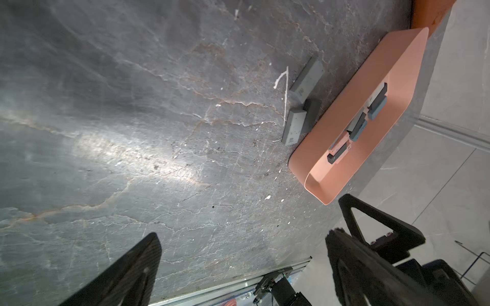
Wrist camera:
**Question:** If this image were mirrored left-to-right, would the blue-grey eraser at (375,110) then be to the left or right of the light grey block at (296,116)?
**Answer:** left

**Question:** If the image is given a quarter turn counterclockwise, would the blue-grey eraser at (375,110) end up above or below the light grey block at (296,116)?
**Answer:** above

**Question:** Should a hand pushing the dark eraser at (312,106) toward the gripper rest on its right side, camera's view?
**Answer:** yes

